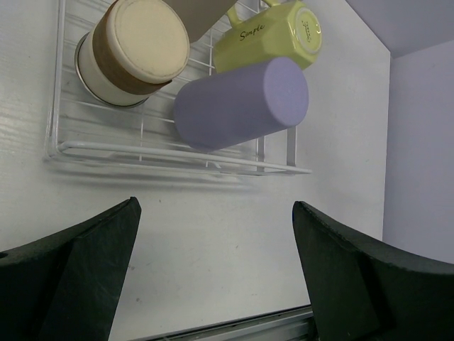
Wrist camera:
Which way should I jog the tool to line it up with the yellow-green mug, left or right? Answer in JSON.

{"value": "right"}

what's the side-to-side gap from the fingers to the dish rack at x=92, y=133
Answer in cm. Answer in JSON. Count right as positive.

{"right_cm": -14.1}

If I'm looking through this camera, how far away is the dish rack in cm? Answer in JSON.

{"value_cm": 29.9}

